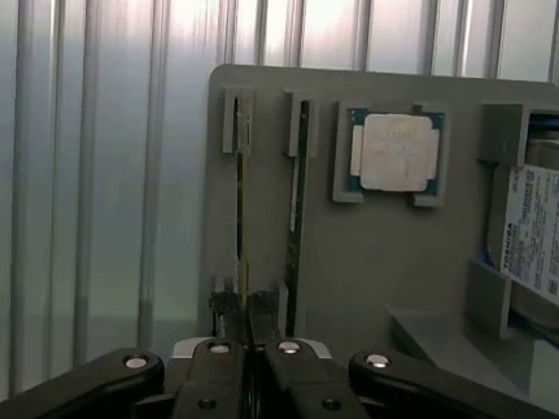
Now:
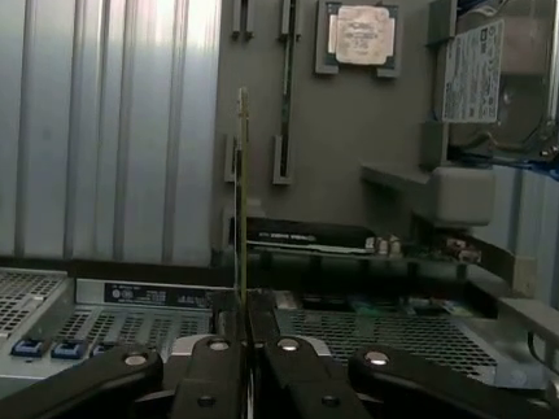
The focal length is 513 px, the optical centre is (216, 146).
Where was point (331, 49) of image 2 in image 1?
[354, 171]
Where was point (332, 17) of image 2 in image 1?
[356, 128]
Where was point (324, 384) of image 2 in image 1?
on the gripper
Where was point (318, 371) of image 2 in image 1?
on the gripper
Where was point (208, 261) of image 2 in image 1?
out of view
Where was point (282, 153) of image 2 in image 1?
[287, 307]
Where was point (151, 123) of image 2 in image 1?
[117, 258]
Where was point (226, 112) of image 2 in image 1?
[214, 247]
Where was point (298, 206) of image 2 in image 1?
hidden
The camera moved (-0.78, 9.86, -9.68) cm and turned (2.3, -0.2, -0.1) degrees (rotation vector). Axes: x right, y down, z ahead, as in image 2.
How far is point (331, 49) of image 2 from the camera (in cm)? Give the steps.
In image 1: (354, 171)
Lens distortion: small
Corrected for the turn = (354, 171) rotated by (-2.3, 0.2, 0.1) degrees = (356, 192)
Parallax in y = 192 − 49 = 143 px
Pixels from centre = 192 − 146 = 46 px
Depth = (focal length × move down − pixels from centre × move ahead) ÷ parallax = (513 × 9.86 − 46 × (-9.68)) ÷ 143 = (5058.18 − (-445.28)) ÷ 143 = 5503.46 ÷ 143 = 38.5 cm
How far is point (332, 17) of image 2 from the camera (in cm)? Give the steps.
In image 1: (356, 128)
Lens distortion: small
Corrected for the turn = (356, 128) rotated by (-2.3, 0.2, 0.1) degrees = (358, 149)
Parallax in y = 149 − 17 = 132 px
Pixels from centre = 149 − 146 = 3 px
Depth = (focal length × move down − pixels from centre × move ahead) ÷ parallax = (513 × 9.86 − 3 × (-9.68)) ÷ 132 = (5058.18 − (-29.04)) ÷ 132 = 5087.22 ÷ 132 = 38.5 cm
